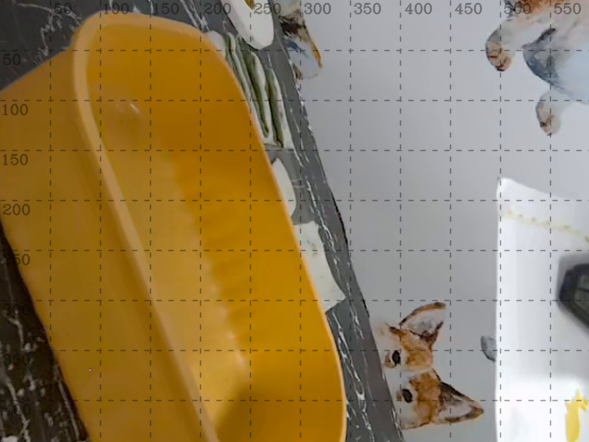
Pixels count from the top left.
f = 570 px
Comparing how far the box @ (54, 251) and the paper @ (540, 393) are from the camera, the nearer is the paper.
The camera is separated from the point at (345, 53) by 75.3 centimetres.
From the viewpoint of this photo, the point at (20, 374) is 23.4 centimetres away.
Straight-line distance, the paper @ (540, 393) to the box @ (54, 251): 18.4 centimetres.
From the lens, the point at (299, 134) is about 66.0 centimetres away.
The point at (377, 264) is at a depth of 74.5 centimetres.
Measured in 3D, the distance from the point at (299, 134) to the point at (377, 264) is 19.9 centimetres.
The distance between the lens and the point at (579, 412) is 20.2 centimetres.
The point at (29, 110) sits 22.0 centimetres from the camera.
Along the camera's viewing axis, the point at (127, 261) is 21.4 centimetres out.
